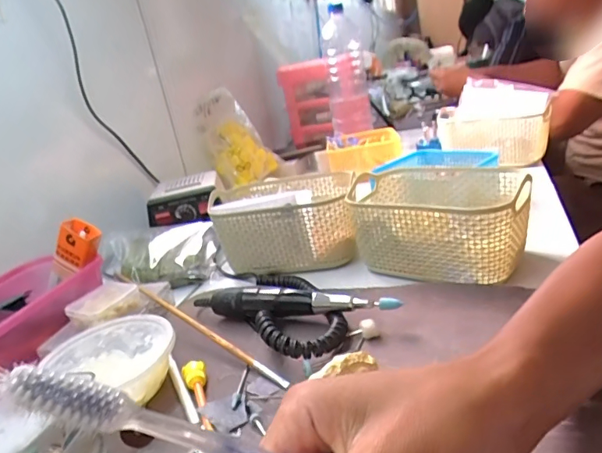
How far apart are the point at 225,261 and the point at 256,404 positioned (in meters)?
0.254

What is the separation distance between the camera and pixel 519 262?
425 millimetres

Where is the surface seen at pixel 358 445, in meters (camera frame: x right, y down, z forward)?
(0.021, 0.081, 0.170)

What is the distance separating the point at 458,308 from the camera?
388 millimetres

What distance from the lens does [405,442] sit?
0.534 feet

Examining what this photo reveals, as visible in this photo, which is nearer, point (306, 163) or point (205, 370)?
point (205, 370)

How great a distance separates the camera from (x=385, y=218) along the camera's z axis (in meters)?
0.435

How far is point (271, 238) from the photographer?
0.501 metres

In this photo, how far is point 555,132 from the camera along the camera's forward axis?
0.952 metres

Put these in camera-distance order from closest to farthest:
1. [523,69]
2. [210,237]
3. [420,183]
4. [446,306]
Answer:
[446,306], [420,183], [210,237], [523,69]

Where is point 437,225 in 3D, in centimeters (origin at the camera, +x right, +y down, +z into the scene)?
(12.0, -0.1, 40.5)

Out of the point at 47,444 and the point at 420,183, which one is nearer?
the point at 47,444

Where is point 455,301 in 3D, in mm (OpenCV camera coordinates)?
(133, 65, 397)

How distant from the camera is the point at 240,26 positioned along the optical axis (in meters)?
1.061

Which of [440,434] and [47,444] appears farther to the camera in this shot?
[47,444]

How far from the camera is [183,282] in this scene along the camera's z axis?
54.1 centimetres

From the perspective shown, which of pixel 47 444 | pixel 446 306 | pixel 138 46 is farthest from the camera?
pixel 138 46

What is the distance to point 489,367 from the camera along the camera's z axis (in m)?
0.199

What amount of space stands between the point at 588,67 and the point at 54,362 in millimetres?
1031

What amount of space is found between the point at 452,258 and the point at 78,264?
1.279 ft

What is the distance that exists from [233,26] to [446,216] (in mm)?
846

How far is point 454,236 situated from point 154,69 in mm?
638

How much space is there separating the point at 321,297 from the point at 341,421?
21.6 centimetres
